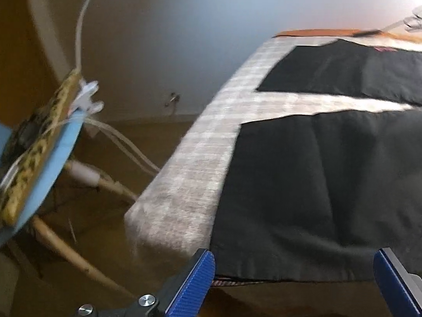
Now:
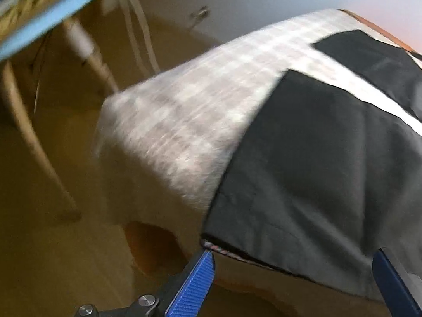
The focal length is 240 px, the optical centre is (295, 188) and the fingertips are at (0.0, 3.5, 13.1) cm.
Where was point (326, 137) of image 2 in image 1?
[283, 165]
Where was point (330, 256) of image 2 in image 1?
[309, 257]
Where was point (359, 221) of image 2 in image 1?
[330, 219]
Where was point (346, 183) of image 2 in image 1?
[311, 194]
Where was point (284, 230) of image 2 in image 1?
[266, 252]
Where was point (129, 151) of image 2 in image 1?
[154, 243]
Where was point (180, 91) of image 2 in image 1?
[170, 187]
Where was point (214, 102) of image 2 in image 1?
[196, 182]
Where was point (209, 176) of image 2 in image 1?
[208, 237]
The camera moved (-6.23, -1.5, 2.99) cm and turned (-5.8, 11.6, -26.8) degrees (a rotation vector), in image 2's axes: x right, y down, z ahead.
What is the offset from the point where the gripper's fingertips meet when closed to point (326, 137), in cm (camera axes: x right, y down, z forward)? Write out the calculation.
Match in image 1: (283, 165)
Lens distortion: small
With the camera's turn undone = (283, 165) rotated by (5.8, -11.6, 26.8) degrees = (252, 125)
Disparity in x = 252 - 326 = -74 px
Pixels from centre = 252 - 295 = -43 px
Depth = (focal length · move right - pixels from centre · move ahead) / disparity = (240 · (-6.23) - (-43) · 2.99) / (-74) = (-1495.2 - (-128.57)) / (-74) = -1366.63 / (-74) = 18.5 cm
Right of the camera = (x - centre x) · depth / focal length = (326 - 295) · 18.5 / 240 = 2.4 cm
Down from the camera = (y - centre y) · depth / focal length = (137 - 188) · 18.5 / 240 = -3.9 cm
Offset = (right, down, depth) - fingertips = (2.4, -3.9, 18.5) - (0.0, 3.5, 13.1) = (2.4, -7.4, 5.4) cm
Between the fingers? no
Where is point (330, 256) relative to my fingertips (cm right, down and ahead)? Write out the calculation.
Match in image 1: (309, 257)
Lens distortion: small
With the camera's turn undone = (309, 257) rotated by (5.8, -11.6, 26.8) degrees = (235, 221)
Disparity in x = 235 - 330 = -95 px
Pixels from centre = 235 - 295 = -60 px
Depth = (focal length · move right - pixels from centre · move ahead) / disparity = (240 · (-6.23) - (-60) · 2.99) / (-95) = (-1495.2 - (-179.4)) / (-95) = -1315.8 / (-95) = 13.9 cm
Right of the camera ≈ 2.1 cm
Down from the camera ≈ 4.1 cm
Offset = (right, down, depth) - fingertips = (2.1, 4.1, 13.9) - (0.0, 3.5, 13.1) = (2.1, 0.6, 0.8) cm
Between the fingers? maybe
